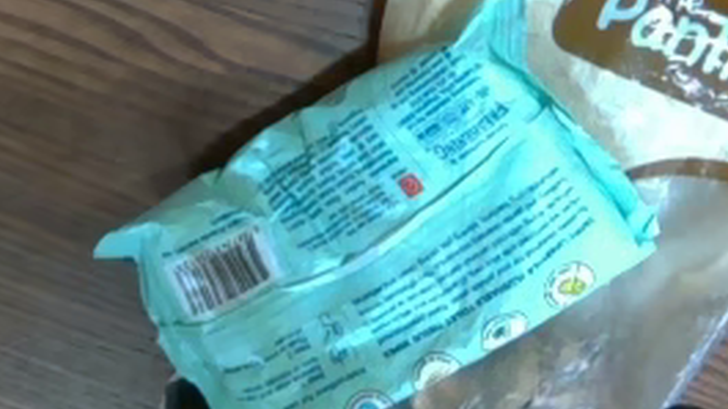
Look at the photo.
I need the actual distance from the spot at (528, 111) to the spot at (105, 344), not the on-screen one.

The real-world distance between the spot at (528, 111) and the spot at (105, 344) is approximately 14.7 cm.

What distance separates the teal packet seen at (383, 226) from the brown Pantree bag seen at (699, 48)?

The actual distance between the teal packet seen at (383, 226) and the brown Pantree bag seen at (699, 48) is close to 8.6 cm.

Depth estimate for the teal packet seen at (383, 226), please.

The teal packet seen at (383, 226) sits 22.7 cm from the camera.

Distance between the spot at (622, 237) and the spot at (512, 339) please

The distance separating the spot at (622, 237) and the spot at (512, 339) is roughly 3.7 cm.

